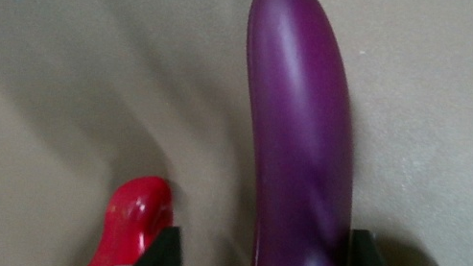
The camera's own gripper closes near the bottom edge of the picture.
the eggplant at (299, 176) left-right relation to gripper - Right
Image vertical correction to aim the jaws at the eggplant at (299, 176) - Up
